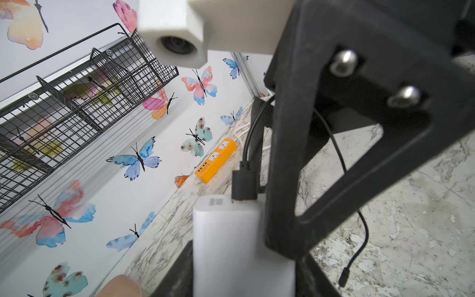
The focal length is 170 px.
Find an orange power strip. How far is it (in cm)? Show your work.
Pixel: (208, 168)
Opposite edges: (200, 178), (233, 141)
Apparent span = √((233 - 200)² + (178 - 141)²) = 50 px
Real span ≈ 15.8 cm
Distance = focal length × real span / apparent span = 170 × 15.8 / 50 = 53.7 cm
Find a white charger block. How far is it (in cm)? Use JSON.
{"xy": [236, 267], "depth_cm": 6.8}
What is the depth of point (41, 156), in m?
0.36
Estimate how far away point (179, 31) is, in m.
0.06
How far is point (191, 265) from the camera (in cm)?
7.3
